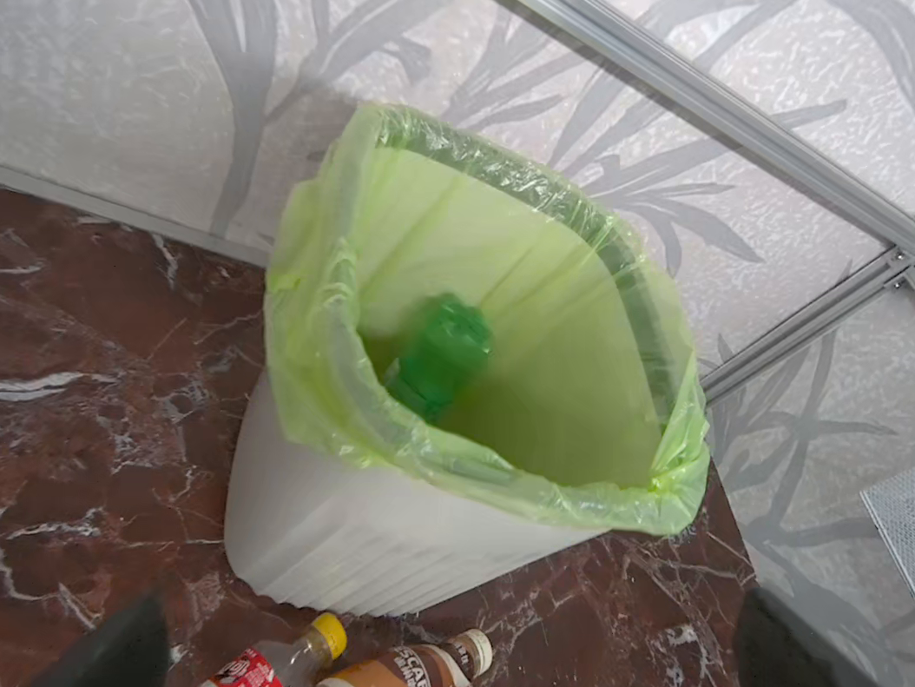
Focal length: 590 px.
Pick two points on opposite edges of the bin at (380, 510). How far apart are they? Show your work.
True size ≈ 26.0 cm
Edges: (266, 340), (706, 420)
Apparent size = √((706 - 266)² + (420 - 340)²) = 447 px
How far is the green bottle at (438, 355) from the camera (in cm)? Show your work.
True size ≈ 6.3 cm
Edges: (409, 334), (472, 380)
Apparent size = √((472 - 409)² + (380 - 334)²) = 78 px
Distance from the camera = focal length × true size / apparent size = 590 × 6.3 / 78 = 47.7 cm
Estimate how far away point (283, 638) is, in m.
0.460
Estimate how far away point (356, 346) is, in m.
0.265
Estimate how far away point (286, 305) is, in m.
0.297
